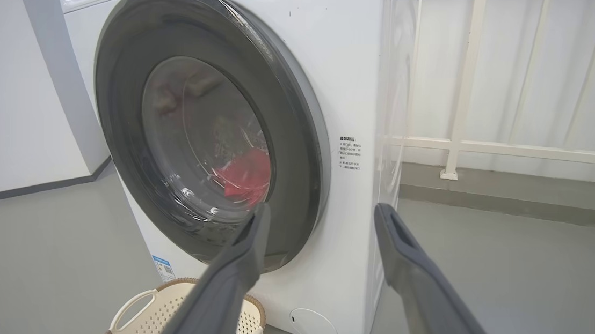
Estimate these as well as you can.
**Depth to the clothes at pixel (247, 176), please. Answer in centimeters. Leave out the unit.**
53.2

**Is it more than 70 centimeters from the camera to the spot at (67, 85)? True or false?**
True

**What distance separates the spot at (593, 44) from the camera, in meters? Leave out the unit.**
0.662

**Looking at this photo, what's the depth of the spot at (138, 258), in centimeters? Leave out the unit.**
83.9

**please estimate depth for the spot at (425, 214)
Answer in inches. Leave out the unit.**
34.7

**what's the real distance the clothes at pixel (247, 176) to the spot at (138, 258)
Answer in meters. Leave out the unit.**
0.574

